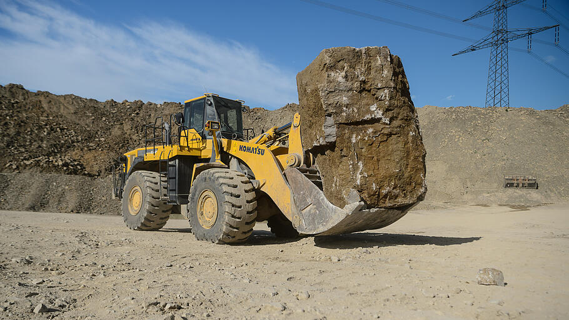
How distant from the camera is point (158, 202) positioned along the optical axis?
941cm

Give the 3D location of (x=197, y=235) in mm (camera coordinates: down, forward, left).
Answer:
(1430, 7543, 1662)

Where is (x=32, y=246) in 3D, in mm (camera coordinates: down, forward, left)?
(1345, 6168, 3932)

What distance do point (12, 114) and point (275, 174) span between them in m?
30.5

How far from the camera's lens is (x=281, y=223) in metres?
8.97

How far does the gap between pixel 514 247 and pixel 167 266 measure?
504 centimetres

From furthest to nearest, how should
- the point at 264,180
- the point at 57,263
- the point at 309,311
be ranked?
the point at 264,180 → the point at 57,263 → the point at 309,311

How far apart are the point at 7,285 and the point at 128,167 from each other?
8.09 metres

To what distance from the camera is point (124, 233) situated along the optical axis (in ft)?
29.0

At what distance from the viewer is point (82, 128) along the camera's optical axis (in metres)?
32.5

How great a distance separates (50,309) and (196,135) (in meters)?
6.04

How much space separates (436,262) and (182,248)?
3.99m

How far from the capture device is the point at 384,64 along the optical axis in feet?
18.8

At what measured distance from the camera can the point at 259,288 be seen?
3.96 m

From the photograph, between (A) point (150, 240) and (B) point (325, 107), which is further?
(A) point (150, 240)

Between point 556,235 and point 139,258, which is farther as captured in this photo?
point 556,235

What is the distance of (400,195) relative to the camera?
5695 mm

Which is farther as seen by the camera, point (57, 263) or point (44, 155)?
point (44, 155)

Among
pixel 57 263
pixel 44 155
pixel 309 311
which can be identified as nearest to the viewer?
pixel 309 311

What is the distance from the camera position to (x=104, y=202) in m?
21.3

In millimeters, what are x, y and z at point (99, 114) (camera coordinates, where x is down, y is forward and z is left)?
(-4079, 35375, 16513)

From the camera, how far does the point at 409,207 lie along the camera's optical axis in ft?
19.4

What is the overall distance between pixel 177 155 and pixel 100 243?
2.60 metres
